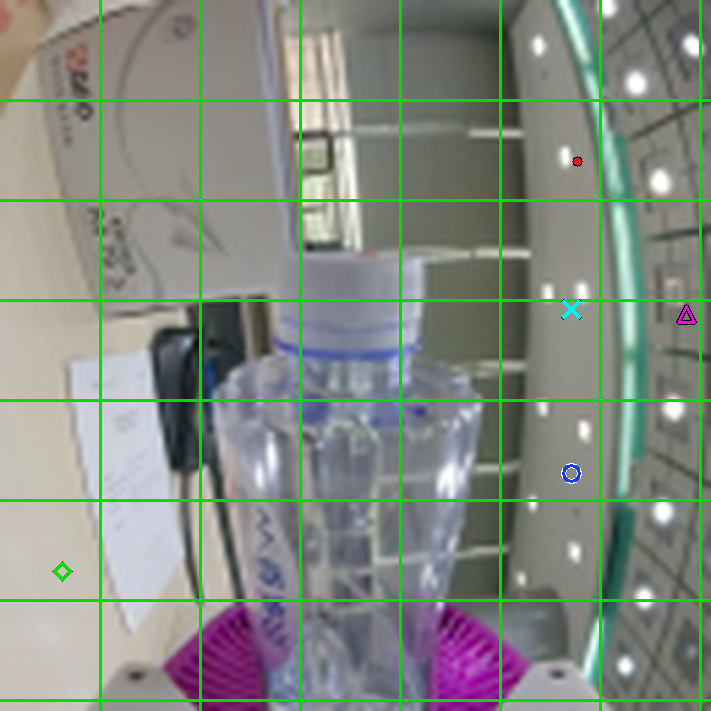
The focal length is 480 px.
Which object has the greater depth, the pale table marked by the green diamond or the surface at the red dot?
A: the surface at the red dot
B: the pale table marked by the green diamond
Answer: A
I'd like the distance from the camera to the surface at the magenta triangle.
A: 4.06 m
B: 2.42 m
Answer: B
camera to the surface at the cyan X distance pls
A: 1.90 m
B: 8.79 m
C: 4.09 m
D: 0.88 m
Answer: C
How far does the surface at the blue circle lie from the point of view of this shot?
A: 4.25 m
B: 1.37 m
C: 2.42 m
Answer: A
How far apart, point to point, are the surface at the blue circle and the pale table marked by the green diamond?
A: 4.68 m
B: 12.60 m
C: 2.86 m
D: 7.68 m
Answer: A
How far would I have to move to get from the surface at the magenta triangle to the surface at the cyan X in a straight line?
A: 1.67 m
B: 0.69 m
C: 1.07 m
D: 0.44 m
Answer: A
